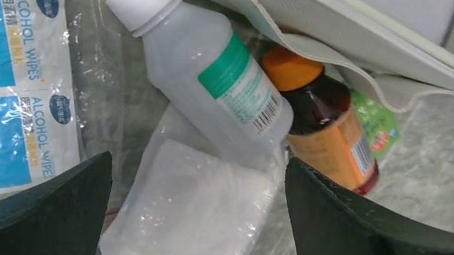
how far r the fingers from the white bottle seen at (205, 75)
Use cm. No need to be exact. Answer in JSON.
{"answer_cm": 4}
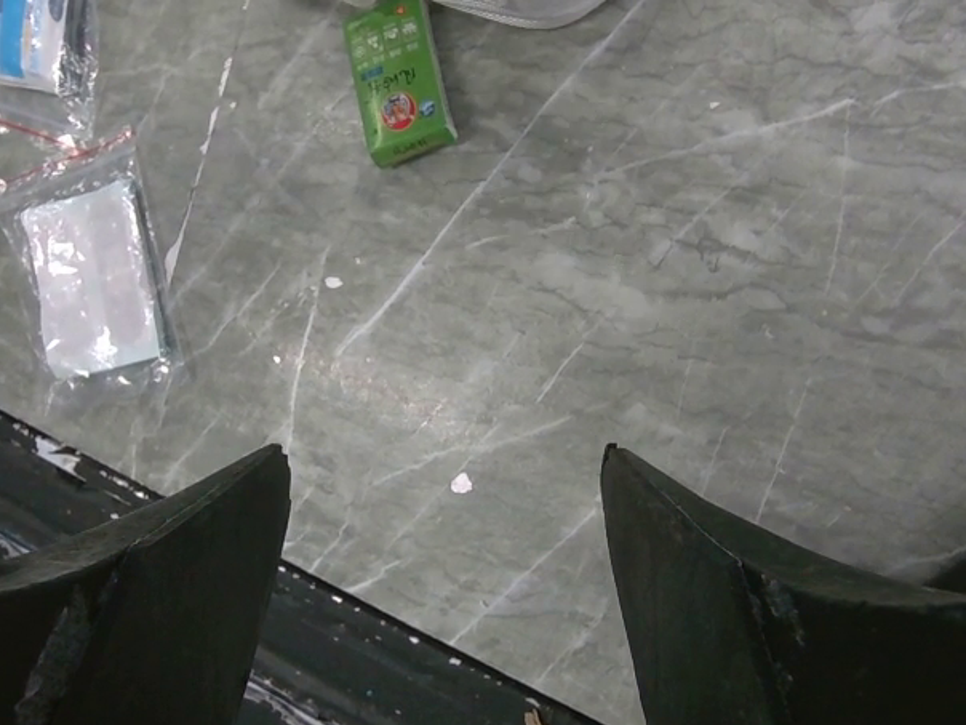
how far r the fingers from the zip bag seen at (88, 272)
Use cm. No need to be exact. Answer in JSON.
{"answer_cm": 25}
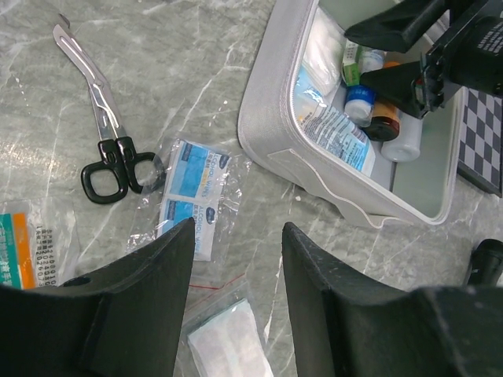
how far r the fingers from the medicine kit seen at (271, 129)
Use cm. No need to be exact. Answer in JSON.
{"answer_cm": 13}
